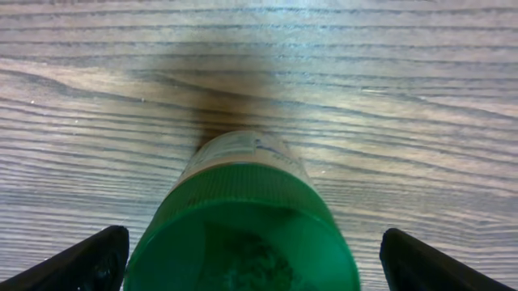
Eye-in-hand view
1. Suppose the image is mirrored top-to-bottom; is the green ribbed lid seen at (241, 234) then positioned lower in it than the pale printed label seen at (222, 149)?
no
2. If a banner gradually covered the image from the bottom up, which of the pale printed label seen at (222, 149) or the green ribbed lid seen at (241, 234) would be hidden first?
the green ribbed lid
